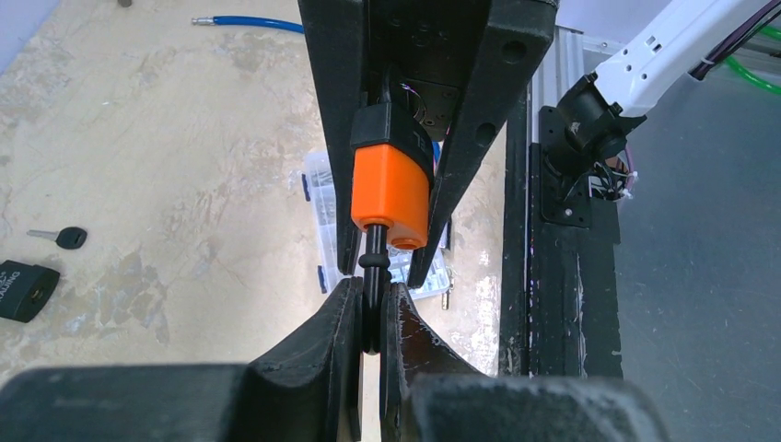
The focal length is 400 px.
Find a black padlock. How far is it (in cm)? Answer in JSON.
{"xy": [28, 281], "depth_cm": 40.4}
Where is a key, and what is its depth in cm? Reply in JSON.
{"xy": [69, 238], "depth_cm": 44.9}
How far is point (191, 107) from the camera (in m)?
0.549
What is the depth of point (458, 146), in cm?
15.3
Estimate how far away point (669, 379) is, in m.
0.465
